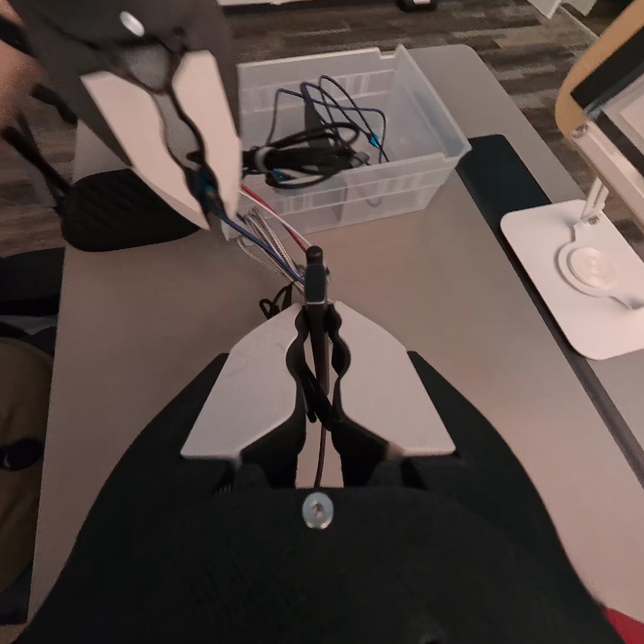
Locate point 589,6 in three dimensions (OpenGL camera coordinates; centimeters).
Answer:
(212.4, 250.5, -214.8)

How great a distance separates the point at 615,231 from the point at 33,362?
33.05 inches

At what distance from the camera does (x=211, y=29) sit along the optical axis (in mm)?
144

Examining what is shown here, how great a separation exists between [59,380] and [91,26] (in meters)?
0.320

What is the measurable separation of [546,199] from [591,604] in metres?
0.535

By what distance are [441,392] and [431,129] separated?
0.400 meters

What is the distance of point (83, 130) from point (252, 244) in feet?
1.192

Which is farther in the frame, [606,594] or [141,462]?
[606,594]

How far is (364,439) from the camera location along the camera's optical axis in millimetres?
67

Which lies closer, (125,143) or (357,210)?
(125,143)

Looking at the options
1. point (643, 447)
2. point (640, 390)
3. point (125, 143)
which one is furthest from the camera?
point (640, 390)

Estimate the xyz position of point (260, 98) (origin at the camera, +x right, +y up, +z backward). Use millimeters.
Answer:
(-87, 313, -379)

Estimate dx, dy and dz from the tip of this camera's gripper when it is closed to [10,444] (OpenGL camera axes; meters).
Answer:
(-0.344, -0.143, -0.155)

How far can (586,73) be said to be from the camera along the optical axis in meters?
0.269

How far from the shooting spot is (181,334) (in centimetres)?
32.0

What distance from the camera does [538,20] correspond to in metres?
2.125

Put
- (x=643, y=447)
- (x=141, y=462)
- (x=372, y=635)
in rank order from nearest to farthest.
1. (x=372, y=635)
2. (x=141, y=462)
3. (x=643, y=447)

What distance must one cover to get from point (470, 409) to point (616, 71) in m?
0.385

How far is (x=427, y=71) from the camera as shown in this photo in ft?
1.733

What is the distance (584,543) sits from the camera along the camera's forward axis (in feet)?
0.843

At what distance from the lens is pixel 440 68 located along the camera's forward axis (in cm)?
53.4

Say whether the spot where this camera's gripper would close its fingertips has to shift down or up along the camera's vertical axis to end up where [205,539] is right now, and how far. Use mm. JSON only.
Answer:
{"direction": "down", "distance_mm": 45}

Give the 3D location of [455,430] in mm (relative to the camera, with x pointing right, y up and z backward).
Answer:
(34, -28, -68)

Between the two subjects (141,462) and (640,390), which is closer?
(141,462)

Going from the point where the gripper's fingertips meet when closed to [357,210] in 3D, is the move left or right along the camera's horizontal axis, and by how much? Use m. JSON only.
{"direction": "right", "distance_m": 0.048}

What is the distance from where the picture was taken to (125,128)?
0.492 feet

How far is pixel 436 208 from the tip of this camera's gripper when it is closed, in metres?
0.352
